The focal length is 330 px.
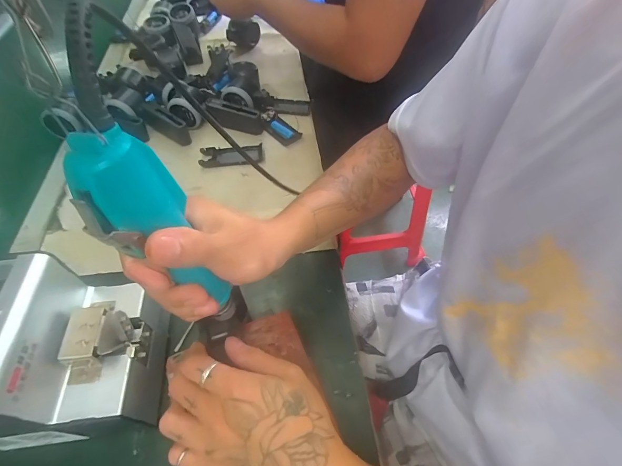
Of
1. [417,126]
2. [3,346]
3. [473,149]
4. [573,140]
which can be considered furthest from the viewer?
[417,126]

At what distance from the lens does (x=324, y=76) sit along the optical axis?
0.833 m

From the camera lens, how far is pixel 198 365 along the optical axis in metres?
0.260

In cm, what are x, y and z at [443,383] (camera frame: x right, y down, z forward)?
(17.0, 19.3, 42.1)

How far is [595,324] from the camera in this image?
21.3 cm

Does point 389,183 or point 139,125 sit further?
point 139,125

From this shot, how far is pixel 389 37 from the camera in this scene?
0.478m

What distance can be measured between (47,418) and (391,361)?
1.370ft

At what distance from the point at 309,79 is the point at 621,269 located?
2.568ft

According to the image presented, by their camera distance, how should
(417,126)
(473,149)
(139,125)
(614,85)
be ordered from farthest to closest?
(139,125), (417,126), (473,149), (614,85)

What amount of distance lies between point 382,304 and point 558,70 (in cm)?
41.6

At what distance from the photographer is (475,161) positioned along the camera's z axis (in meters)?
0.302

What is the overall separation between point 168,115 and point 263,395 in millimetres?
507

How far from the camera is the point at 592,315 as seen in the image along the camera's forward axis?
0.213 m

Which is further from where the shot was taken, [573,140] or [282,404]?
[282,404]

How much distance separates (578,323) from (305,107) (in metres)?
0.547

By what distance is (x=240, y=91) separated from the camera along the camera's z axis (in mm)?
576

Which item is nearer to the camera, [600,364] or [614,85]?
[614,85]

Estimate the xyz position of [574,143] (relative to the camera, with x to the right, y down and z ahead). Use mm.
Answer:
(171, -58, 213)

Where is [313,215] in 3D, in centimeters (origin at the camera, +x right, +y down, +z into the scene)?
(0.3, -1.7, 31.5)

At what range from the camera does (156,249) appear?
18.0 cm

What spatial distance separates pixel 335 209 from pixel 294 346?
5.73 inches

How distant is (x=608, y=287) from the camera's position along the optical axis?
7.96 inches
